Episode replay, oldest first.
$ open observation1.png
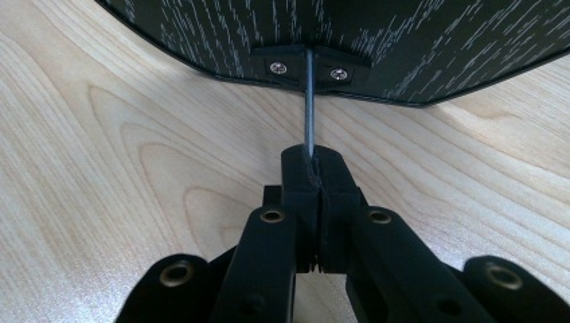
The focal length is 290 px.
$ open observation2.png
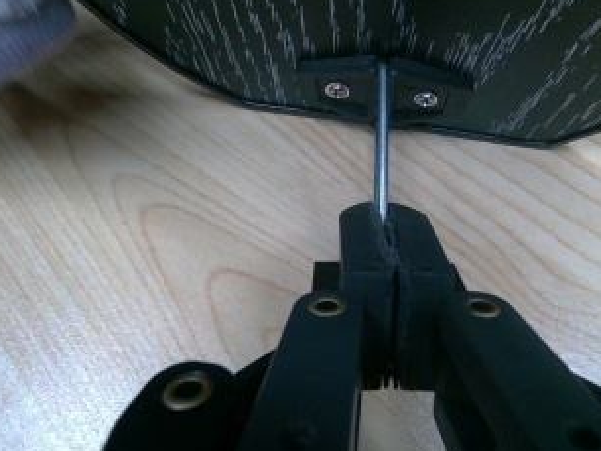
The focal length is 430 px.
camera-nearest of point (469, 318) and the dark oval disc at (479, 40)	Point (469, 318).
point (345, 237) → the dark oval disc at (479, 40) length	6 cm.
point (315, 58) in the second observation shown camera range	10 cm.
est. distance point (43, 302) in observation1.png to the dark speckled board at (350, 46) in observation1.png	12 cm.
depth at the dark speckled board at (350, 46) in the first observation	9 cm.
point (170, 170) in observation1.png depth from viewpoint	12 cm.
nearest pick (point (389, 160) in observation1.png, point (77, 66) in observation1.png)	Point (389, 160) in observation1.png.
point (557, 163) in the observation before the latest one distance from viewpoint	12 cm.
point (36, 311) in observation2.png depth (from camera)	11 cm.
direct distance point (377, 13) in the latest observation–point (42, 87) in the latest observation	12 cm.
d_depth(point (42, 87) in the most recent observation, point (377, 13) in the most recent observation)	6 cm.
